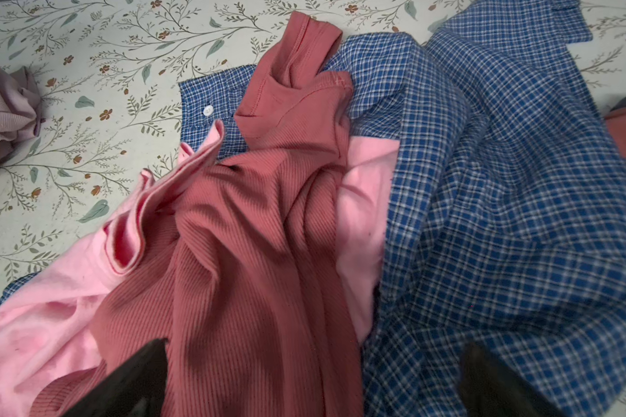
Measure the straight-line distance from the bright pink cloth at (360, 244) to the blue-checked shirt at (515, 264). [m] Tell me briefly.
Around 0.077 metres, point to point.
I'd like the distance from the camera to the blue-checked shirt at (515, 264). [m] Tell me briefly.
About 0.148 metres.
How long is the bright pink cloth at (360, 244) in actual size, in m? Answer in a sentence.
That's around 0.104 metres.
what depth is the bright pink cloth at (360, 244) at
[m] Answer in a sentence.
Its depth is about 0.159 metres.
